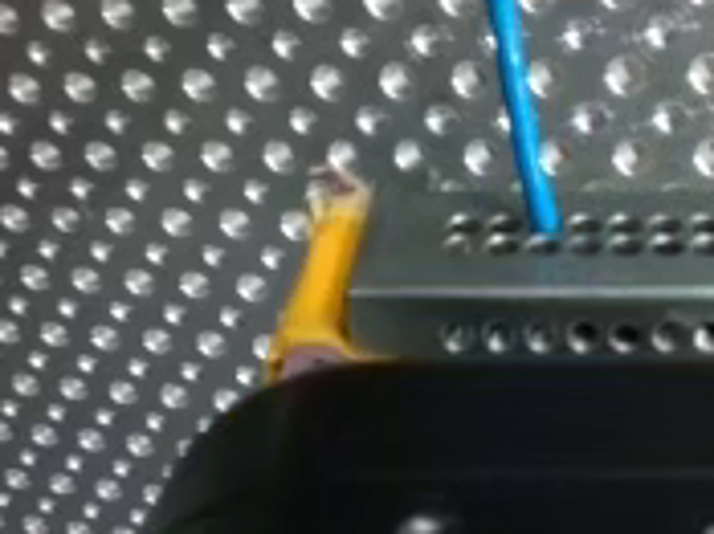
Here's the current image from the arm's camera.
<question>How far back from the lens is the surface at (703, 75)?</question>
<answer>Approximately 10.8 inches</answer>
<question>Which of the surface at (405, 42) and the small grey metal connector block seen at (581, 307) is at the front, depth-wise?</question>
<answer>The small grey metal connector block seen at (581, 307)</answer>
<question>If I'm looking through this camera, how far away is the surface at (67, 393)?</question>
<answer>Approximately 16.7 inches</answer>
<question>Find out if the surface at (181, 425) is farther than 27 inches from the camera</question>
<answer>No</answer>
